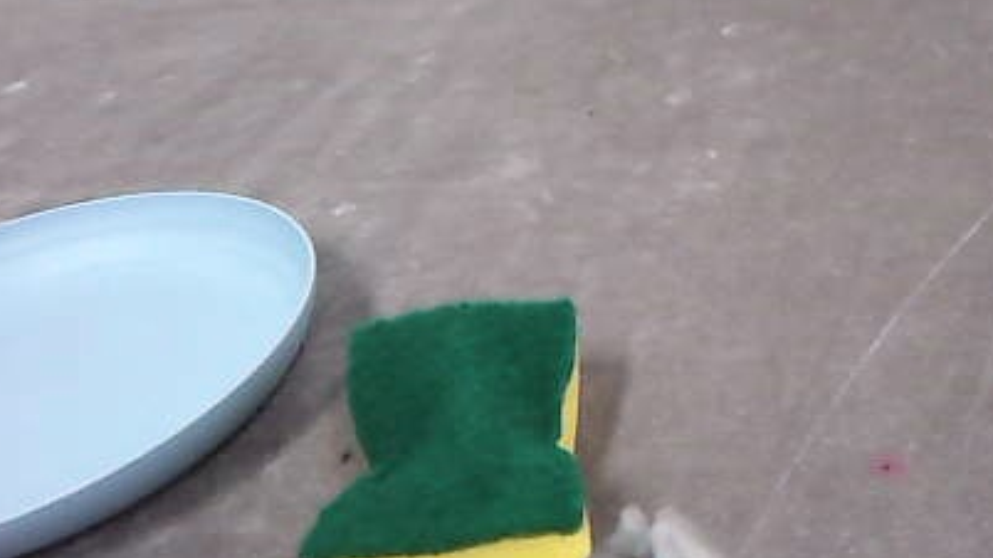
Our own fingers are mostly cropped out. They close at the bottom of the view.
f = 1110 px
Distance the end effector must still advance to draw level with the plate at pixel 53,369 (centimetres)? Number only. 24.4
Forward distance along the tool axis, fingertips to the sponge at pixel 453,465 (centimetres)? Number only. 12.7
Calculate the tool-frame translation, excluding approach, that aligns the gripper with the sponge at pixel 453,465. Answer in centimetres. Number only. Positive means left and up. (+4.8, -5.6)
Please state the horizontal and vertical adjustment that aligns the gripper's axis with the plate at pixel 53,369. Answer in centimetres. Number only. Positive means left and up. (+20.8, -8.1)
